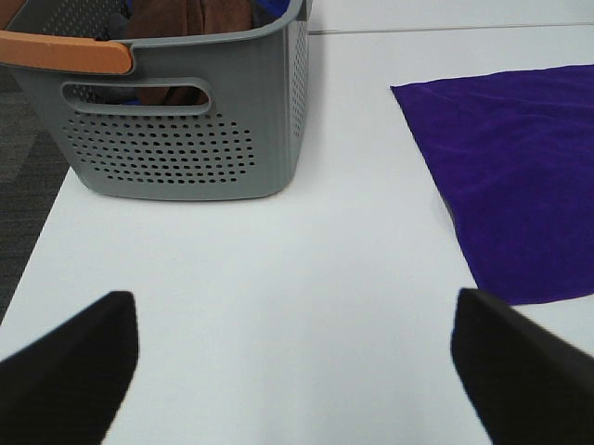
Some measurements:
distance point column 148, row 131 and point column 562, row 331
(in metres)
0.38
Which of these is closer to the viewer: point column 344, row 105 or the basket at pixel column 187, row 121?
basket at pixel column 187, row 121
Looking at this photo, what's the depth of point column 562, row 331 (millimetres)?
377
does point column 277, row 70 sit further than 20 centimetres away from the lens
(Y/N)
Y
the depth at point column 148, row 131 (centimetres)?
40
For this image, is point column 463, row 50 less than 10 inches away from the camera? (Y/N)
N
